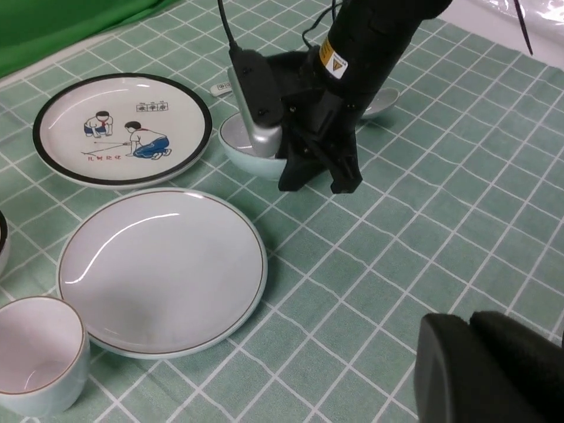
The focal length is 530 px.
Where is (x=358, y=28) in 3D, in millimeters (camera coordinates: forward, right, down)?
(377, 53, -128)

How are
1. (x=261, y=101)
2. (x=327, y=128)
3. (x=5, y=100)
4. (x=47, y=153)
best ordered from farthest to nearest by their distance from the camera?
(x=5, y=100) > (x=47, y=153) > (x=327, y=128) > (x=261, y=101)

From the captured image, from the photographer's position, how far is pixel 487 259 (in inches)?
20.82

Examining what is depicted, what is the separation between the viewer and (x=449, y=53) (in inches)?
30.61

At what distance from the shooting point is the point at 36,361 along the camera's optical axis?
0.391 m

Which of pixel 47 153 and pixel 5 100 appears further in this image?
pixel 5 100

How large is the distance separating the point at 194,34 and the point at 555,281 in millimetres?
545

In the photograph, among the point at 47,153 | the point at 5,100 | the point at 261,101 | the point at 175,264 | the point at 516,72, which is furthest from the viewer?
the point at 516,72

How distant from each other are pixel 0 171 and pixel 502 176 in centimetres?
54.2

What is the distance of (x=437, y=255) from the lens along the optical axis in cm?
52.5

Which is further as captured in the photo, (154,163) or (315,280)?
(154,163)

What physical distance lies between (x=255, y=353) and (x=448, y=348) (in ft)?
1.147

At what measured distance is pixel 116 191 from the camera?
53.5 cm

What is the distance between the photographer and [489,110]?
27.34 inches

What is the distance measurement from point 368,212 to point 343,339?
153 millimetres

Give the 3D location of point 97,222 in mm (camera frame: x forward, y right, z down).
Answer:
(485, -171, 11)

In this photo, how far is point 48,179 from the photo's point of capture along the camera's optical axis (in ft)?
1.764

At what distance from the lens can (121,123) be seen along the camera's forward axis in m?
0.598

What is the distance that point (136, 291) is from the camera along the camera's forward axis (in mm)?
454

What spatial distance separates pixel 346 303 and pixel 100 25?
1.703ft

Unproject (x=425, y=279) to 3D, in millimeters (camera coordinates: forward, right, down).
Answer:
(504, 134, 64)

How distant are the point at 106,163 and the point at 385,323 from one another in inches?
12.79

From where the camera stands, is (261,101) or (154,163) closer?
(261,101)
